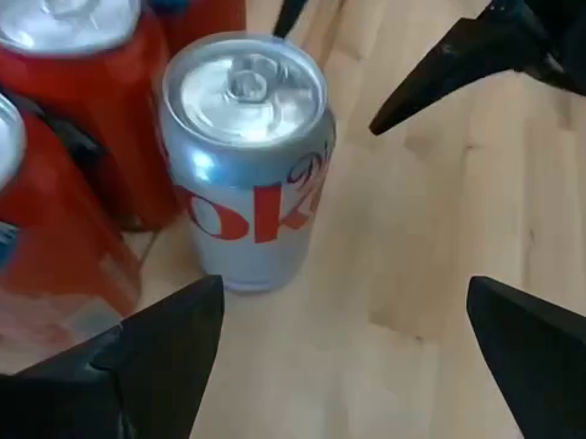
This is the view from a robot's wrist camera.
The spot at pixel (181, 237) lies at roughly 9.4 inches from the camera.
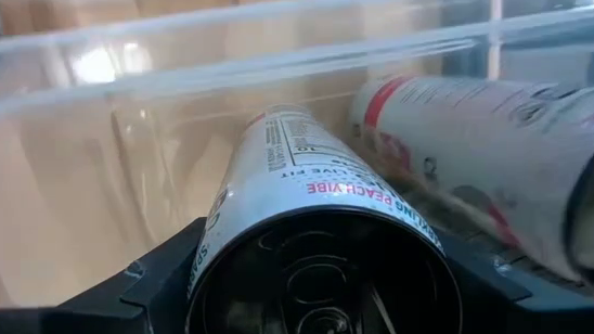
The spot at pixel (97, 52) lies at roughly 7.8 inches from the camera.
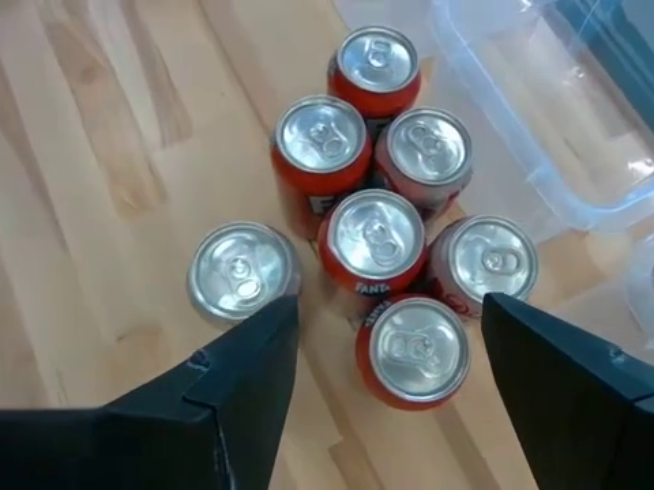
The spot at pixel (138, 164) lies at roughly 15.4 inches from the camera.
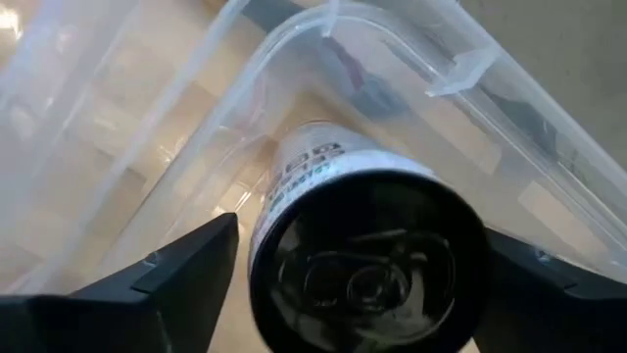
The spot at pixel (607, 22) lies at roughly 8.4 inches from the camera.
